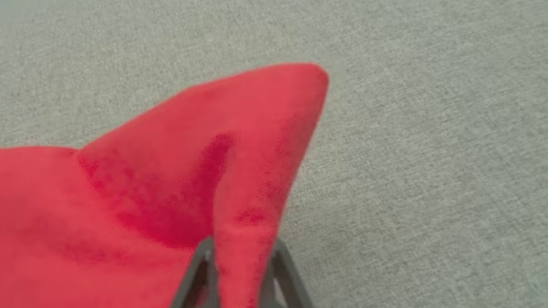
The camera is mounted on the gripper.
The spot at pixel (537,70) has a depth from the camera of 21.3 cm.
Between the spot at pixel (451,151) and the spot at pixel (515,59), the object deeper in the scene is the spot at pixel (515,59).
A string stretched from the spot at pixel (537,70) to the spot at pixel (500,164) would measure 6.1 cm.
By my estimate, the spot at pixel (500,164) is 17.7 cm from the camera.
